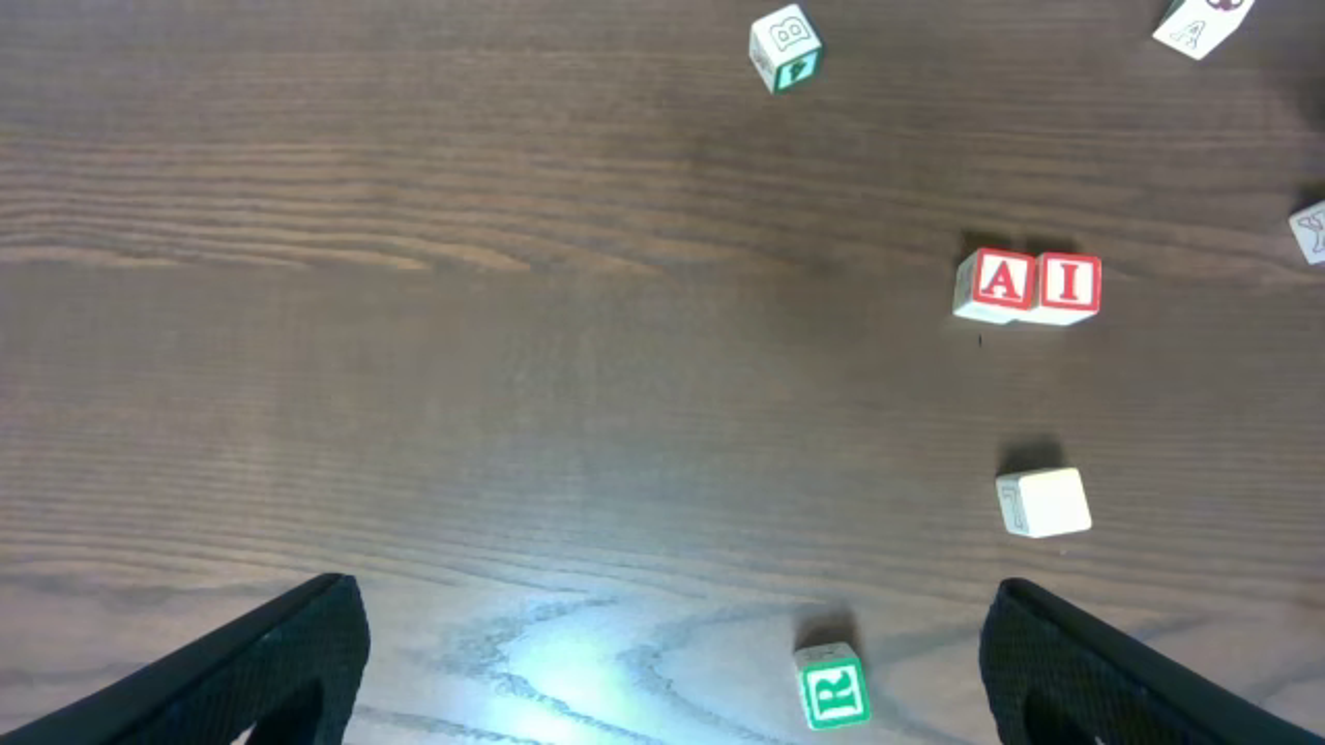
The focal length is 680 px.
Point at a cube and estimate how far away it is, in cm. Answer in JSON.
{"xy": [835, 692], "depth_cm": 31.7}
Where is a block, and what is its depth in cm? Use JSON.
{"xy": [1042, 495], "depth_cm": 32.8}
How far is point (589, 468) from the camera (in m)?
0.374
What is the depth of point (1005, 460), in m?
0.361
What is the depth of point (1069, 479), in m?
0.328
